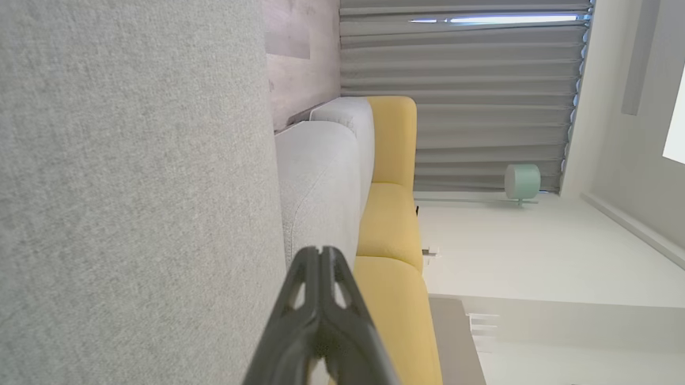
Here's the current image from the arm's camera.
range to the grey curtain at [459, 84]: 3.5 meters
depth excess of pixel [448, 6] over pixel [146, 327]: 3.2 meters
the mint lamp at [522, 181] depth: 3.1 meters
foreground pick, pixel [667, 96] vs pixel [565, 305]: pixel [565, 305]
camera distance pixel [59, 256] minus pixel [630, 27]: -3.1 meters
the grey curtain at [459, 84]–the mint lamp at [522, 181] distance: 1.0 meters
